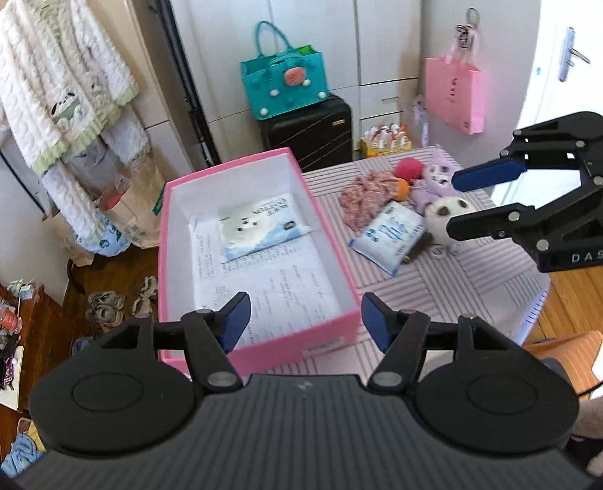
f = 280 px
| proximity winner the orange ball at pixel (403,186) vs the brown paper bag at pixel (135,215) | The orange ball |
| width (the cotton pack at pixel (396,228)) | 7.6 centimetres |
| the pink box at pixel (262,176) vs the black suitcase at pixel (317,131) nearer | The pink box |
| the cotton pack at pixel (396,228) depth | 43.1 centimetres |
| point-to-point distance the black suitcase at pixel (317,131)–the cotton pack at pixel (396,228) | 71.6 centimetres |
